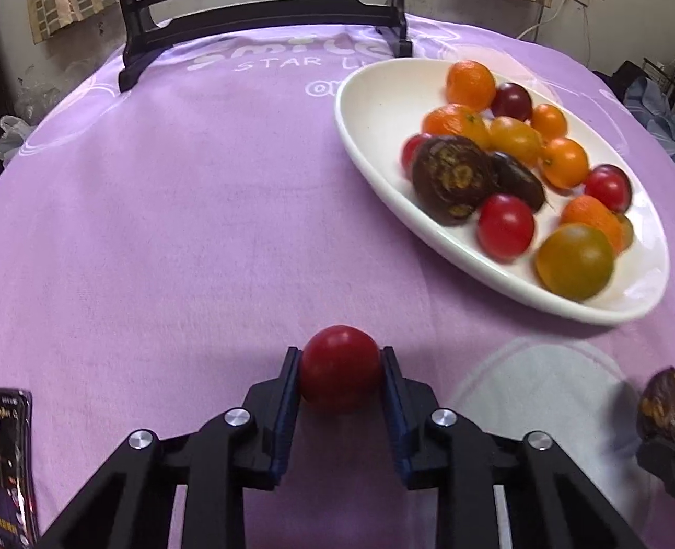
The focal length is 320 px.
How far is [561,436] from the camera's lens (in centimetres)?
10.7

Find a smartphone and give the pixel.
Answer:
[1,478]

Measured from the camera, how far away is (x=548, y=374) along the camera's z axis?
12.3 cm

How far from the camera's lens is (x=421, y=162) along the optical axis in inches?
5.20

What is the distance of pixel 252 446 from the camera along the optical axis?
0.235 ft

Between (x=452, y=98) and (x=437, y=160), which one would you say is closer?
(x=437, y=160)

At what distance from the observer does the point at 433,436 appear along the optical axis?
7.3 cm

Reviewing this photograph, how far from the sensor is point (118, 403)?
0.358 ft

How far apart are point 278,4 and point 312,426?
440 millimetres

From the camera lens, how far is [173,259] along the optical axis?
5.87 inches

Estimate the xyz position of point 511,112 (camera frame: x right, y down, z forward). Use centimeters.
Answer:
(14.0, -13.1, 20.7)

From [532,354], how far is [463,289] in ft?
0.15

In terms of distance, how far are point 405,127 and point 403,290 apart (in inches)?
5.08

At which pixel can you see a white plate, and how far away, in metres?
(380, 107), 0.207 metres

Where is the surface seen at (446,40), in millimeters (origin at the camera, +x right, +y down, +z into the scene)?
(151, -325, 340)

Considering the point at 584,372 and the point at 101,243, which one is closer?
the point at 584,372

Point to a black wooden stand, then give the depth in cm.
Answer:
(260,12), 29.8 cm

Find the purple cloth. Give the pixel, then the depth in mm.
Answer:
[161,226], 160 mm

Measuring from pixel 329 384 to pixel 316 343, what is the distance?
0.57 inches

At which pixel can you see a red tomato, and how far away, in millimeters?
(340, 368), 100 millimeters

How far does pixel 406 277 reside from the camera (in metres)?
0.15

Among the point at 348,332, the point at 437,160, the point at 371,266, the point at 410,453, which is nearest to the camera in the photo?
the point at 410,453
